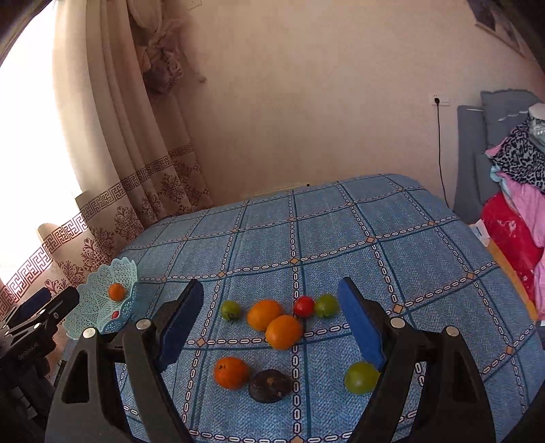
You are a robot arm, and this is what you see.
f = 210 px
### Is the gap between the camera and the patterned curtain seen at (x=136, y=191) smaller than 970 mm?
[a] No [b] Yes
[b] Yes

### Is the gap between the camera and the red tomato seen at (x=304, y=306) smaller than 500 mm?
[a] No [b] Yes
[b] Yes

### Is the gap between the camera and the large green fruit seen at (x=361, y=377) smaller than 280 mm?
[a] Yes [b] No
[a] Yes

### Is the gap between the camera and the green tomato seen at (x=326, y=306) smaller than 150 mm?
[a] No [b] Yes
[a] No

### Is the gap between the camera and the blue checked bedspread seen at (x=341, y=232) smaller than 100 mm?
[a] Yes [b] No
[b] No

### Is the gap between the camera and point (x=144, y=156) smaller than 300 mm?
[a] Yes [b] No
[b] No

